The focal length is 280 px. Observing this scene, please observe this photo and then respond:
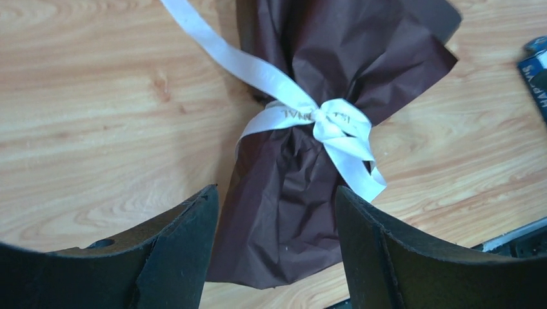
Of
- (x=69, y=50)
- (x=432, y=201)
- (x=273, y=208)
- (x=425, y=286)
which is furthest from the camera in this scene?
(x=432, y=201)

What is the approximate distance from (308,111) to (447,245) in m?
0.206

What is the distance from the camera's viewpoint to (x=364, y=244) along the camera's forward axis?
0.099 m

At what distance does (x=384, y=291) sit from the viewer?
8.1 cm

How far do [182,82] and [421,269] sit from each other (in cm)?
29.6

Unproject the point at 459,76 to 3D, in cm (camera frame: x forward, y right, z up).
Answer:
(42.1, 27.6, 12.4)

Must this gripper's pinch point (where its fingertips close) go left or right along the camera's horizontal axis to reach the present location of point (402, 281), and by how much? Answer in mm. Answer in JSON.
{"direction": "right", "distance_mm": 33}

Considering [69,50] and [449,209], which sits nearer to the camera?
[69,50]

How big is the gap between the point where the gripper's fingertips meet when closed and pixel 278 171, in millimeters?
108

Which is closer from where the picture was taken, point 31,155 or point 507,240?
point 31,155

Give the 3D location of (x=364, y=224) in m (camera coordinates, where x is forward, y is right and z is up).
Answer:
(0.099, 0.030, -0.024)

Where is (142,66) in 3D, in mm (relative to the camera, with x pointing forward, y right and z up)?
(291, -144, 96)

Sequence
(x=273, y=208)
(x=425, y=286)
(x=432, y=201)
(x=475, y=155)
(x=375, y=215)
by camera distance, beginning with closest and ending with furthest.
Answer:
1. (x=425, y=286)
2. (x=375, y=215)
3. (x=273, y=208)
4. (x=432, y=201)
5. (x=475, y=155)

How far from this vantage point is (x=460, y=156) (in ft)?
1.334

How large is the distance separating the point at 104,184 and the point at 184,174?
0.248 feet

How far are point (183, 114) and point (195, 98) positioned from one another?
0.023 meters

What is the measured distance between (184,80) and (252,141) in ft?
0.363

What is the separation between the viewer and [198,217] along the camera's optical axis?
108 millimetres

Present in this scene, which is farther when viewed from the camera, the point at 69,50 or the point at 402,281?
the point at 69,50

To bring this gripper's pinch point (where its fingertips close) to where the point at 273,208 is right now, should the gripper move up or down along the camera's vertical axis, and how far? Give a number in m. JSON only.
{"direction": "down", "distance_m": 0.029}

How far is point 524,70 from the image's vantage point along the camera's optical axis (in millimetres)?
452

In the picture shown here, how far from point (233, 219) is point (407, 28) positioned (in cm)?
24.5

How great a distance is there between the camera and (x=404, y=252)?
6.9cm

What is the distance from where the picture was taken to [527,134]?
45.3 cm

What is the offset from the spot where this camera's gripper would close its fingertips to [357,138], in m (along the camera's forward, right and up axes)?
(0.119, 0.078, 0.035)

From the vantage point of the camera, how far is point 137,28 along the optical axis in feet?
0.961

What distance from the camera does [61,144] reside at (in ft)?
0.866
